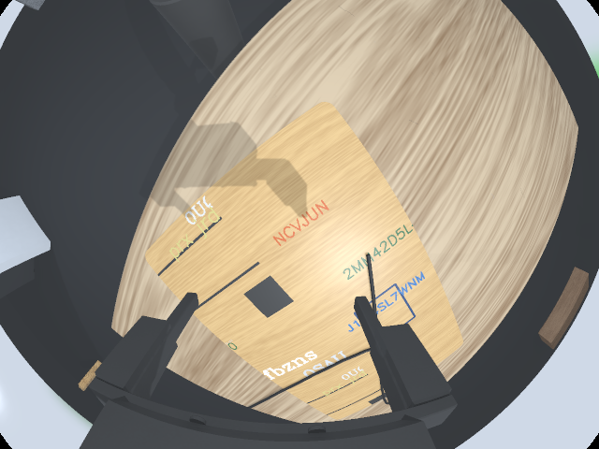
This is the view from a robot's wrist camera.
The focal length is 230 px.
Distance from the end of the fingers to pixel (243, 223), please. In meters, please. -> Approximately 0.103 meters.
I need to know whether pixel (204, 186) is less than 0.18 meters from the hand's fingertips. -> Yes.
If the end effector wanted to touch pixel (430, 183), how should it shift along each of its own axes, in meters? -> Right 0.157 meters, up 0.068 meters and forward 0.096 meters.
